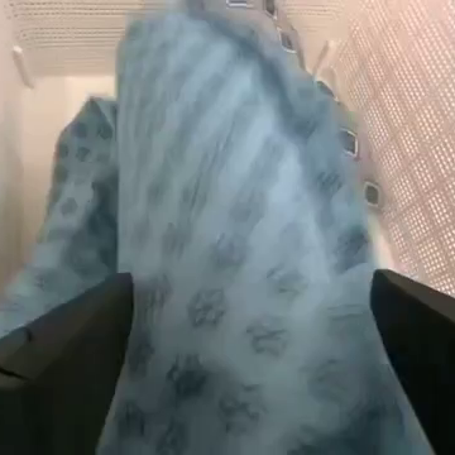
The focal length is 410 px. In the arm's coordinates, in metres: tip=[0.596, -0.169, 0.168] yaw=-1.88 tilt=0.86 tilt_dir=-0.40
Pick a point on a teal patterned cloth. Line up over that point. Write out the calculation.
Teal patterned cloth: at (214, 240)
Going straight down, the gripper lands at: (264, 297)
Error right in the picture: about -0.014 m
Error up in the picture: about 0.011 m
Picture right, in the arm's axes = (cos(yaw), sin(yaw)) = (cos(-1.88), sin(-1.88)) = (-0.304, -0.953)
Picture up, in the arm's axes = (-sin(yaw), cos(yaw)) = (0.953, -0.304)
Move = error right * picture right + error up * picture up = -0.014 * (-0.304, -0.953) + 0.011 * (0.953, -0.304) = (0.015, 0.010) m
Goal = tip + move = (0.596, -0.169) + (0.015, 0.010) = (0.611, -0.159) m
Length of the move = sqrt(0.015^2 + 0.010^2) = 0.018 m
Lined up before the move (within 0.02 m)? 0.018 < 0.02, so yes
